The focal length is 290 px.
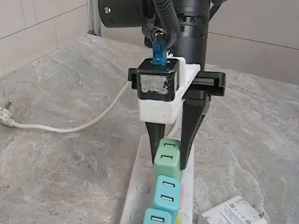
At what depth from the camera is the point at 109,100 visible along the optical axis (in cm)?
56.3

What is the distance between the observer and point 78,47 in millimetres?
757

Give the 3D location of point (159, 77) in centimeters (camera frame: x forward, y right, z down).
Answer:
(25.6, 0.6, -2.8)

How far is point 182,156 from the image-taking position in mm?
343

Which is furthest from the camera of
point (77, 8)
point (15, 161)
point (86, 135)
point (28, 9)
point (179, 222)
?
point (77, 8)

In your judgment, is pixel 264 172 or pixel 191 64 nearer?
pixel 191 64

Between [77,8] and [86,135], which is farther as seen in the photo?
[77,8]

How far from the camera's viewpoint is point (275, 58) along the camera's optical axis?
72.2cm

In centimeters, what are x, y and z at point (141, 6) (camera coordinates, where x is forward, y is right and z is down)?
(29.2, -1.1, -9.9)

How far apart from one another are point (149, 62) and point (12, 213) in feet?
0.827

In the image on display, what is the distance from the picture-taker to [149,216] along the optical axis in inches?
11.43

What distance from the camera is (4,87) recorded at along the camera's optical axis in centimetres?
58.3

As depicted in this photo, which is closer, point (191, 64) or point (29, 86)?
point (191, 64)

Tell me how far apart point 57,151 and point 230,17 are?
1.661 feet

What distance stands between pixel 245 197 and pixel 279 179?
2.49 inches

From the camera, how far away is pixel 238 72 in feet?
2.226

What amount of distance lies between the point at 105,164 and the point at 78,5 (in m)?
0.537

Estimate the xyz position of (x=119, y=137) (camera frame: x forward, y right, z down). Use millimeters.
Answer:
(484, -54, 38)

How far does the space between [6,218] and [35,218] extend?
37 millimetres

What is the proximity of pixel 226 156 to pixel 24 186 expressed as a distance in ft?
0.975

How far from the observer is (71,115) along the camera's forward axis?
520 millimetres

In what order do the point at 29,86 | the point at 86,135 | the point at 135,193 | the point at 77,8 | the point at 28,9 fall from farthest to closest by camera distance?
1. the point at 77,8
2. the point at 28,9
3. the point at 29,86
4. the point at 86,135
5. the point at 135,193

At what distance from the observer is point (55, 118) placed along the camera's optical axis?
0.511 metres
